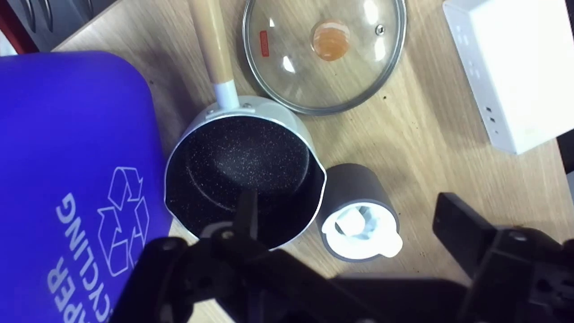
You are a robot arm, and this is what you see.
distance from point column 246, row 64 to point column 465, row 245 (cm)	30
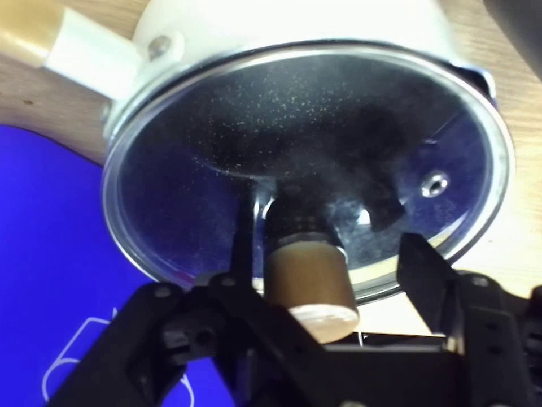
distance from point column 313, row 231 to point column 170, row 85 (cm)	8
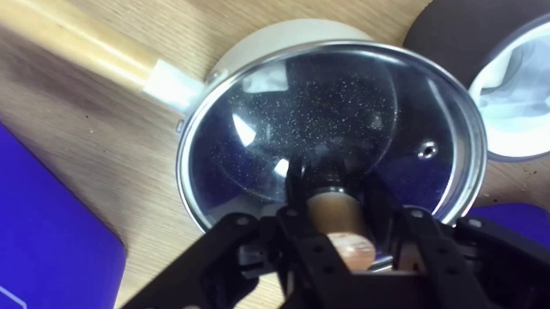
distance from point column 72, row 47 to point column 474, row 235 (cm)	17
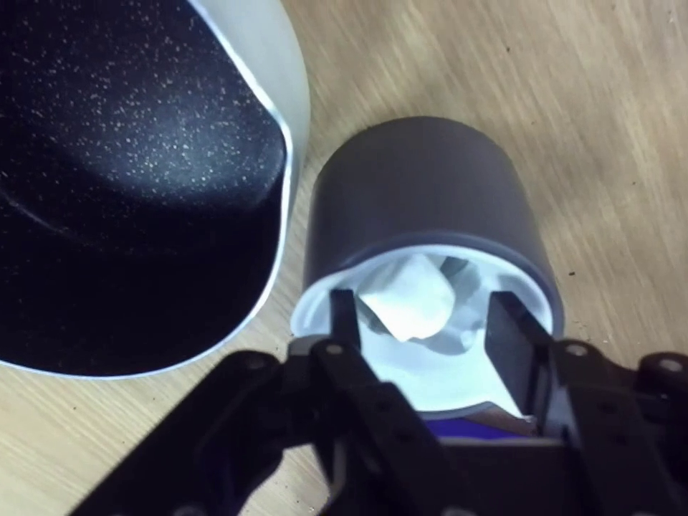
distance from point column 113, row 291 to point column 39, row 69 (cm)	10
